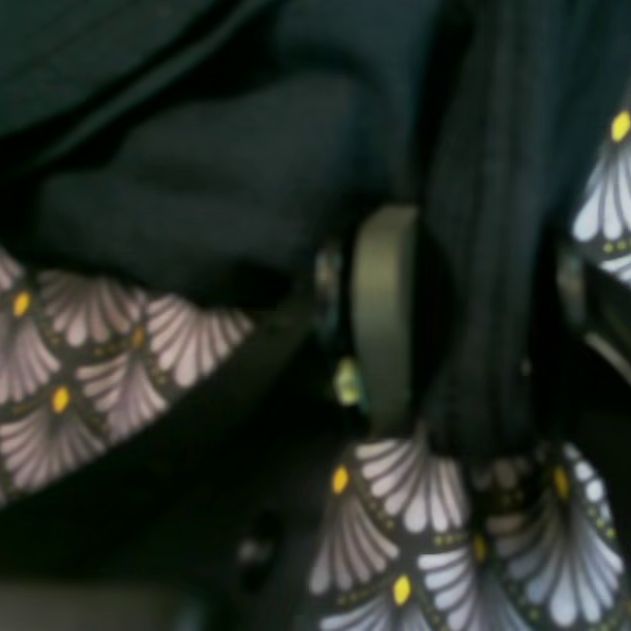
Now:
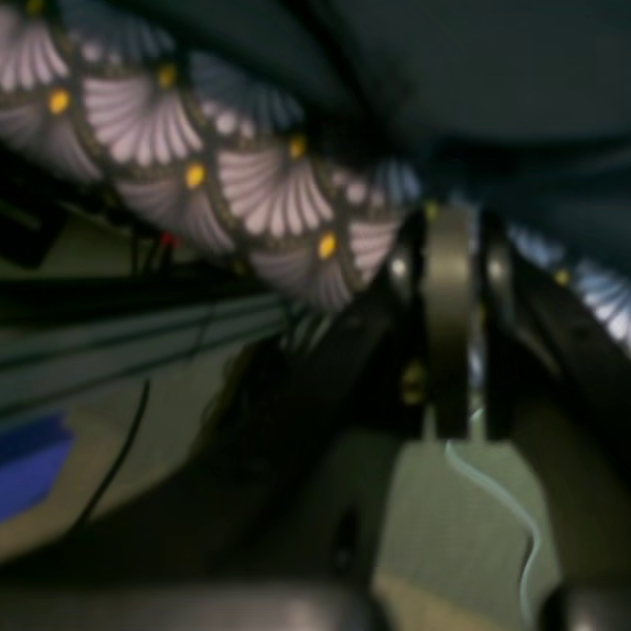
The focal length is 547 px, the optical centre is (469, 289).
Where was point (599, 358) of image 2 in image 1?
on the gripper
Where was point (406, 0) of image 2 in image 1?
out of view
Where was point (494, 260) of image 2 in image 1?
on the gripper
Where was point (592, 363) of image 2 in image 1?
on the gripper
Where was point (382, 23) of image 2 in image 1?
out of view
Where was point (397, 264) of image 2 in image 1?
on the gripper
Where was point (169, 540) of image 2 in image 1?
on the gripper
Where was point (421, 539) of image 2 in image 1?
out of view
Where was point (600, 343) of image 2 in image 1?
on the gripper
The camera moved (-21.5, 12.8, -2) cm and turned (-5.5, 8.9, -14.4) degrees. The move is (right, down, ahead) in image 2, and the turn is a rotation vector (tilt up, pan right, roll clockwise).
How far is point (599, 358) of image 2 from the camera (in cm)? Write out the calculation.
Same point in image 1: it moves with the camera, so can't triangulate
Depth by eye ≈ 7.5 cm
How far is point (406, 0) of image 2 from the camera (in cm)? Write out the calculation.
Same point in image 1: out of view, so can't triangulate
Depth by eye ≈ 13.3 cm
